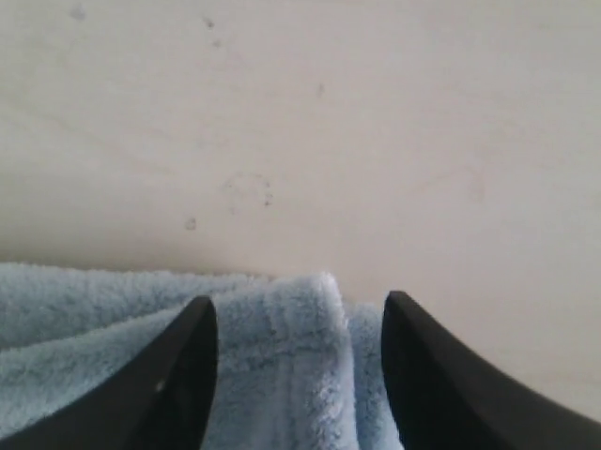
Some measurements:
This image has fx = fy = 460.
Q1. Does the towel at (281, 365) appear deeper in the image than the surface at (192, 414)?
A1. yes

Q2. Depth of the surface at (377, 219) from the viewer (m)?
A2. Maybe 0.157 metres.

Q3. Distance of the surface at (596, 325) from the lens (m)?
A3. Depth: 0.165 metres.

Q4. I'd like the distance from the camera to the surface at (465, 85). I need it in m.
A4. That's 0.151 metres.

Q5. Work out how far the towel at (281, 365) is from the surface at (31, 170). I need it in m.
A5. Roughly 0.100 metres.

